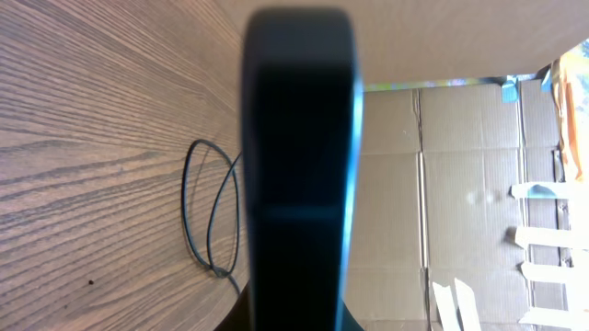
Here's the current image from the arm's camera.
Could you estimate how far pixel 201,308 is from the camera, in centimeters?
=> About 38.3cm from the camera.
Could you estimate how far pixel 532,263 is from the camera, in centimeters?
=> About 92.9cm from the camera.
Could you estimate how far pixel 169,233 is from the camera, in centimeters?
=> About 32.1cm from the camera.
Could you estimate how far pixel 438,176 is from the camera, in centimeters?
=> About 98.8cm from the camera.
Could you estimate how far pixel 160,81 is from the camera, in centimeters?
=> About 32.0cm from the camera.
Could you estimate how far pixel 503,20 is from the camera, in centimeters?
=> About 59.6cm from the camera.
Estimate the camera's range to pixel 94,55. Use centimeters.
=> About 23.3cm from the camera.
